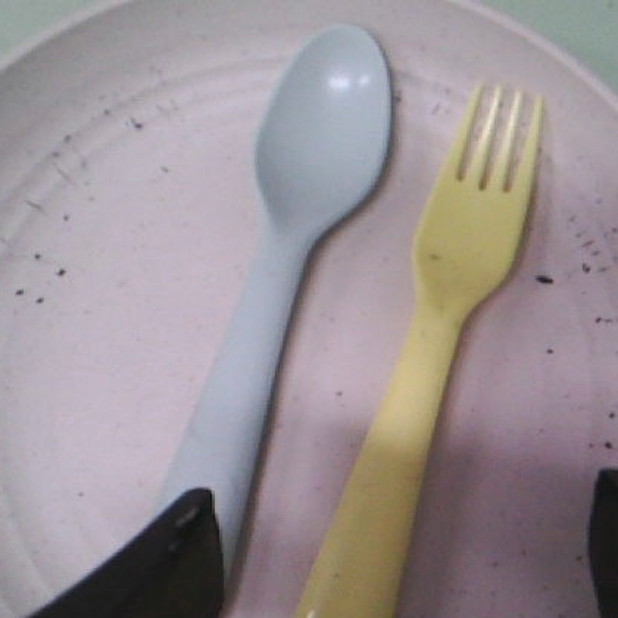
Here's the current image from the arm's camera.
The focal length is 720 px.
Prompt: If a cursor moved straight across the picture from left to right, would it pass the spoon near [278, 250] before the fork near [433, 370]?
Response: yes

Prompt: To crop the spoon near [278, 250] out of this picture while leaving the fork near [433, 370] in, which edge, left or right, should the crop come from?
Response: left

